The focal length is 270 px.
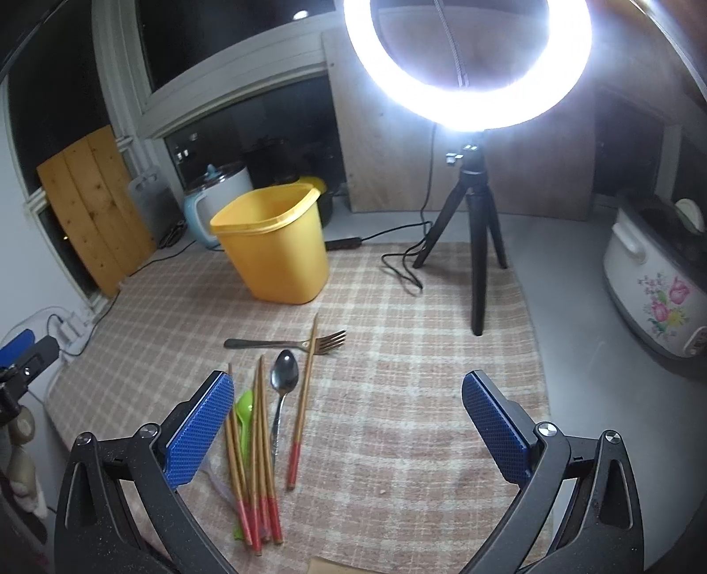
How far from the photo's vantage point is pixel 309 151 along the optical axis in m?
0.61

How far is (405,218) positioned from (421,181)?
3.28 inches

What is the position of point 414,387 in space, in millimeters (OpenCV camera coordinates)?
(66, 97, 261)

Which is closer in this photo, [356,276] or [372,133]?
[356,276]

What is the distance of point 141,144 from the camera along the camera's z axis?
56.5cm

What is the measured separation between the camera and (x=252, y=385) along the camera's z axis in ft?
0.97

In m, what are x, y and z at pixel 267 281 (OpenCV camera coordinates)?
(-0.112, -0.016, 0.360)

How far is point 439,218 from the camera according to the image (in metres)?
0.31

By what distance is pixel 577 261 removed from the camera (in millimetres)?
341

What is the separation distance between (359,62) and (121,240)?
2.421 feet

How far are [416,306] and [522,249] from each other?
0.747 ft

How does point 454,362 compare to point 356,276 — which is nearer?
point 454,362

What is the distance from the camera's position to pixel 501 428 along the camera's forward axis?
71 millimetres

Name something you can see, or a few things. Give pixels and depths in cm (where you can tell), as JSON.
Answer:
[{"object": "metal spoon", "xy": [283, 389], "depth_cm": 28.3}, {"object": "flowered cooker", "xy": [654, 283]}, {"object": "yellow tub", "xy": [274, 243], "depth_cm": 30.2}, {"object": "metal fork", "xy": [287, 343], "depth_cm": 33.0}, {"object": "black tripod", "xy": [479, 247], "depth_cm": 26.1}, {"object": "green spoon", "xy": [244, 409], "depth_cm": 26.6}]

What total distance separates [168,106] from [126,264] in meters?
0.46

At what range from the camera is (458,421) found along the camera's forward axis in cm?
22.3

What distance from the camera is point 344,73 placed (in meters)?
0.39

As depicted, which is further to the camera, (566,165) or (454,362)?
(566,165)
